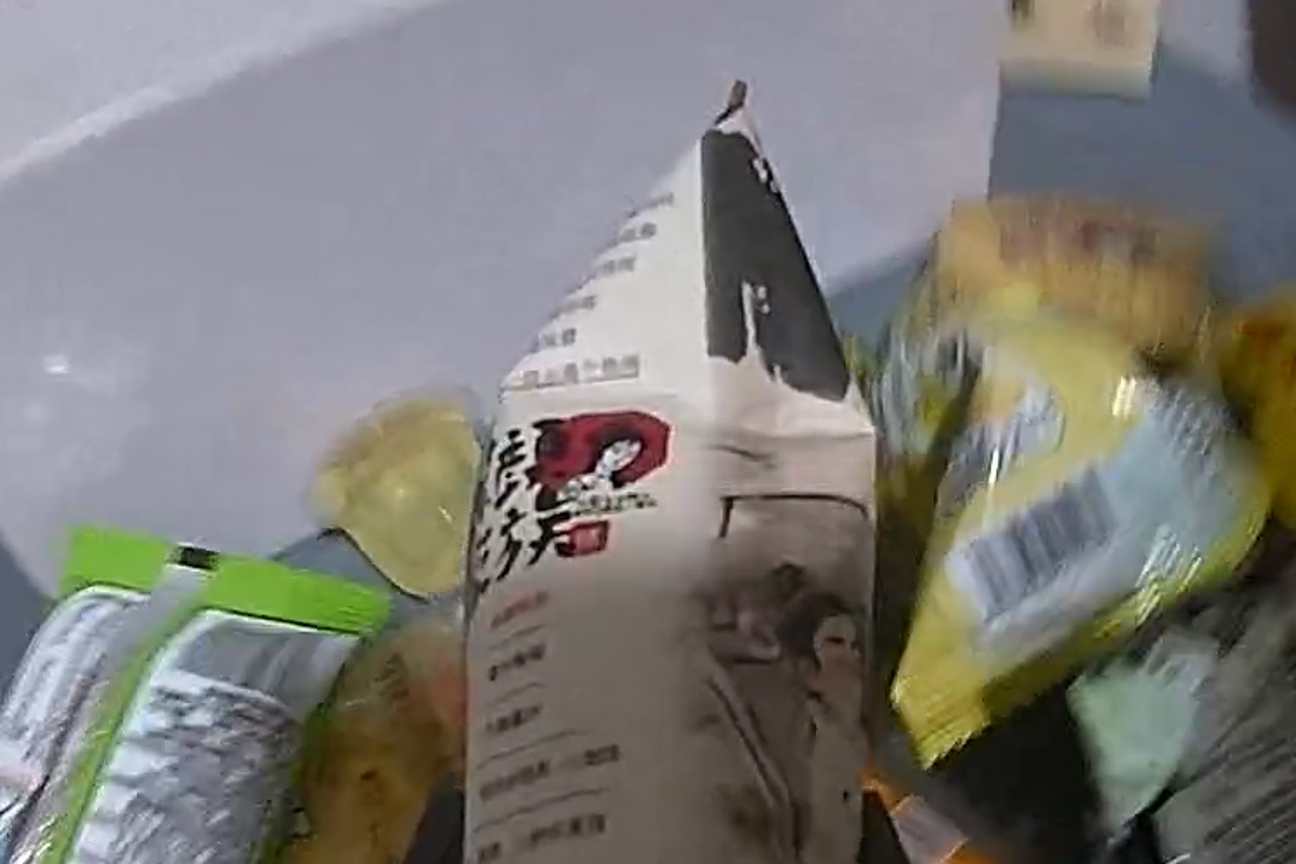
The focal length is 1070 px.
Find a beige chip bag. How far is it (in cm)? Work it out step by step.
Position in the image: (680, 664)
Opposite edges: (464, 829), (863, 817)
Size in pixels = sqrt((863 - 464)^2 + (829 - 817)^2) = 399 px
Real size ≈ 3.8 cm
Depth = focal length * real size / size in pixels = 1070 * 3.8 / 399 = 10.2 cm
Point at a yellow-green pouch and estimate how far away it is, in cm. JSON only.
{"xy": [1061, 525], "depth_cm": 16.2}
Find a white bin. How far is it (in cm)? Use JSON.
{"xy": [402, 109], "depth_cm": 18.9}
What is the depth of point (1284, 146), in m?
0.346
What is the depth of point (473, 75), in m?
0.191
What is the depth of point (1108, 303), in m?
0.251
